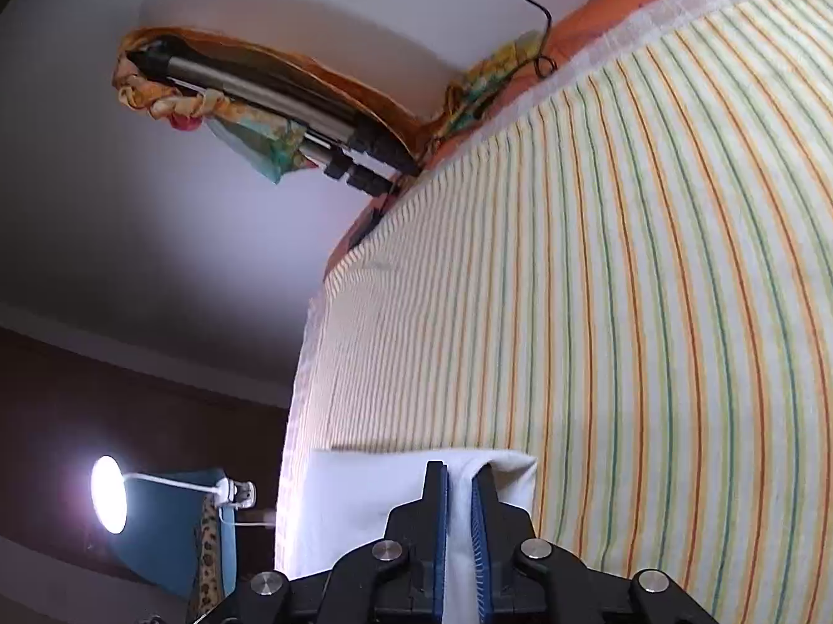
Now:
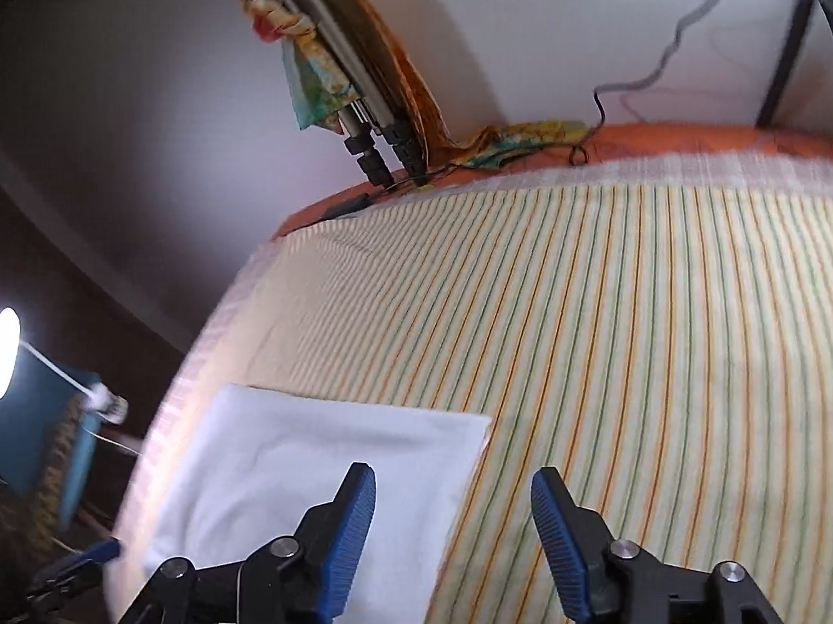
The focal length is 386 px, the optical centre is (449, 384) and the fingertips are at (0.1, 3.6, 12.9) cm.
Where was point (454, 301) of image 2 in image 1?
[474, 289]
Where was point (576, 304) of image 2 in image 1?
[600, 233]
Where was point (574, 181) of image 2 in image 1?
[549, 93]
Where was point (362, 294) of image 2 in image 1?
[395, 315]
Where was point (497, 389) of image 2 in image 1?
[540, 383]
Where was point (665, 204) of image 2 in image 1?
[653, 67]
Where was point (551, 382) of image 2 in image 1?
[597, 357]
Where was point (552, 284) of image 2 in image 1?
[565, 219]
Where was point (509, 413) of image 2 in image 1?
[558, 416]
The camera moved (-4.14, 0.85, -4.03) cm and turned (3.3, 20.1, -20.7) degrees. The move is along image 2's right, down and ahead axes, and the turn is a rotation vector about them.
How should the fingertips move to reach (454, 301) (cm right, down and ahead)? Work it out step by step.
Same point in image 1: (474, 289)
Lens distortion: small
Without the rotation = (474, 289) rotated by (-3.3, -20.1, 20.7) degrees = (368, 300)
Parallax in x = 368 - 454 = -86 px
Pixels from centre = 368 - 449 = -81 px
Depth = (focal length * move right - pixels from centre * move ahead) / parallax = (386 * (-4.14) - (-81) * (-4.03)) / (-86) = (-1598.04 - 326.43) / (-86) = -1924.47 / (-86) = 22.4 cm
Right of the camera = (x - centre x) * depth / focal length = (454 - 449) * 22.4 / 386 = 0.3 cm
Down from the camera = (y - centre y) * depth / focal length = (301 - 384) * 22.4 / 386 = -4.8 cm
Offset = (right, down, depth) - fingertips = (0.3, -4.8, 22.4) - (0.1, 3.6, 12.9) = (0.2, -8.4, 9.5) cm
Would the fingertips close on that exact spot? no
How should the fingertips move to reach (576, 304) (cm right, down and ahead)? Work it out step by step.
Same point in image 1: (600, 233)
Lens distortion: too large to triangulate
Depth by eye ~ 18.5 cm
Right of the camera ~ 6.5 cm
Down from the camera ~ -4.0 cm
Offset = (right, down, depth) - fingertips = (6.5, -4.0, 18.5) - (0.1, 3.6, 12.9) = (6.4, -7.6, 5.6) cm
Would the fingertips close on that exact spot? no
